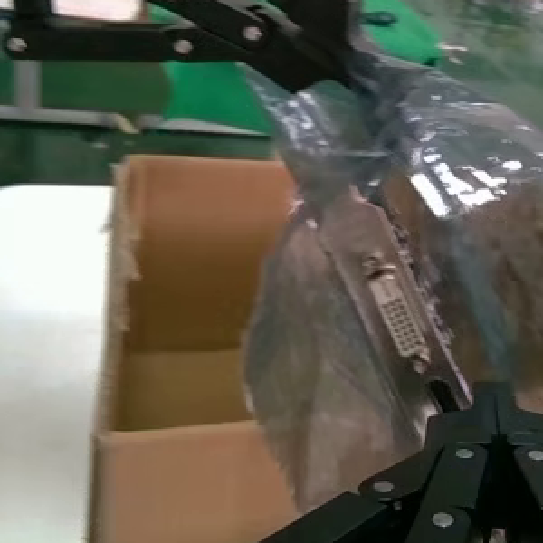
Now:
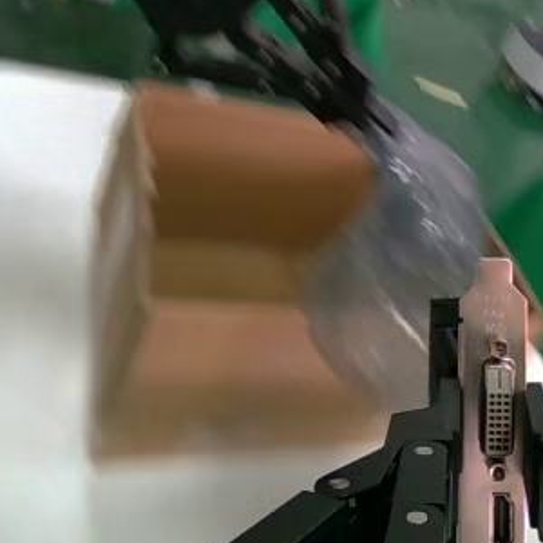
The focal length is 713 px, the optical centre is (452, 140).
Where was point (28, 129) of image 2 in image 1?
[42, 248]
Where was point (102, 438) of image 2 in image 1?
out of view
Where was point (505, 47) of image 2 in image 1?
out of view
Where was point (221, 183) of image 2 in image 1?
[256, 267]
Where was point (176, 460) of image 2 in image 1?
out of view
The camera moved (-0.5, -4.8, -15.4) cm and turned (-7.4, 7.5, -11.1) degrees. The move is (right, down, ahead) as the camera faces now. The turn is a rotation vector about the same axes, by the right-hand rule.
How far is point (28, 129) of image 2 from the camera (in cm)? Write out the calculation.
In image 1: (42, 248)
Lens distortion: too large to triangulate
Estimated depth ≈ 71.6 cm
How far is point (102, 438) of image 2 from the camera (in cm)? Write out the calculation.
In image 1: out of view, so can't triangulate
Estimated depth ≈ 46.5 cm
